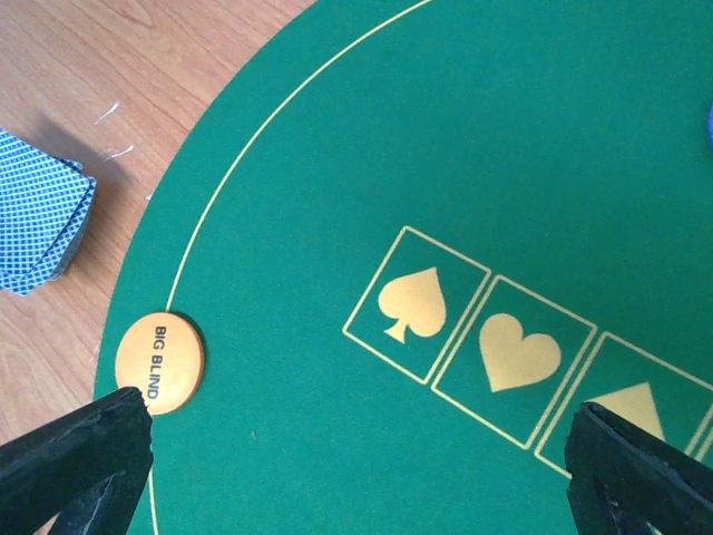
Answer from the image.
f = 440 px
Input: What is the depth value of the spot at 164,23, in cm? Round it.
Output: About 26 centimetres.
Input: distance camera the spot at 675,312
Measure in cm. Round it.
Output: Roughly 16 centimetres from the viewpoint.
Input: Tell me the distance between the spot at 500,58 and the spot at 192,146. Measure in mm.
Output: ~162 millimetres
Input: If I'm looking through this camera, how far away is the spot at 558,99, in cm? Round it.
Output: I'd estimate 19 centimetres.
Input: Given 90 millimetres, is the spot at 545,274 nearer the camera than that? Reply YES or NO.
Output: NO
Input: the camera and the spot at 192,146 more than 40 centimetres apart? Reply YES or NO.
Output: NO
